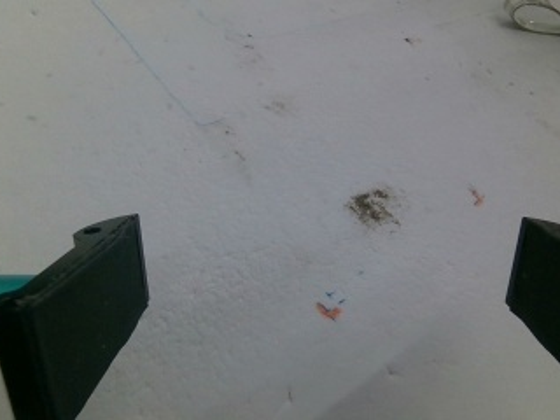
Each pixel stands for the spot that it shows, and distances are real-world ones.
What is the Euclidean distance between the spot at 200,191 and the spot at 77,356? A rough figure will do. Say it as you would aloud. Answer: ten centimetres
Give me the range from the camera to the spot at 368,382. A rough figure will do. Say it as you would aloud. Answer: twelve centimetres
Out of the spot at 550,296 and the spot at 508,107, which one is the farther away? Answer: the spot at 508,107
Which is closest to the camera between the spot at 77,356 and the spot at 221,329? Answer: the spot at 77,356
